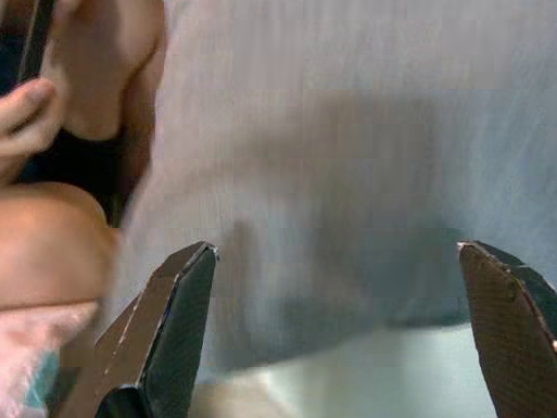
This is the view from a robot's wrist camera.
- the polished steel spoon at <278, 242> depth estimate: not in this picture
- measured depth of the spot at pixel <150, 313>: 0.079 meters
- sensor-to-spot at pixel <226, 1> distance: 0.178 meters
